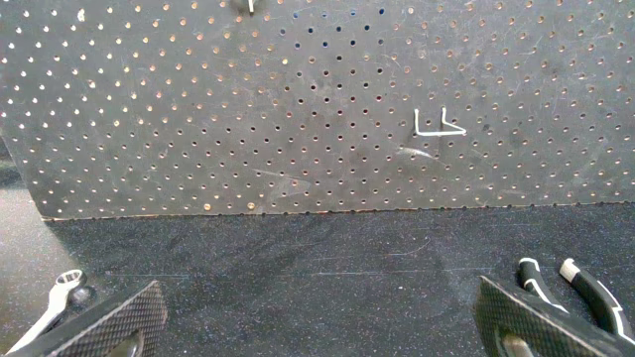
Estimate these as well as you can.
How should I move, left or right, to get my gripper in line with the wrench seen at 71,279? Left.
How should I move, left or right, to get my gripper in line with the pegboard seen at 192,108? Left.
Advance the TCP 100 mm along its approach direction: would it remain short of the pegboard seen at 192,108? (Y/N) Y.
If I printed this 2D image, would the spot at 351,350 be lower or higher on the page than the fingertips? Lower.
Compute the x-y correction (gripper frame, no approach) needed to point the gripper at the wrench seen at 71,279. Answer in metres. 0.231 m left and 0.140 m down.
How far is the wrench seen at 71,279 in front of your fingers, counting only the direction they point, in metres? 0.137 m.
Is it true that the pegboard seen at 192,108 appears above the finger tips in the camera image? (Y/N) Y.
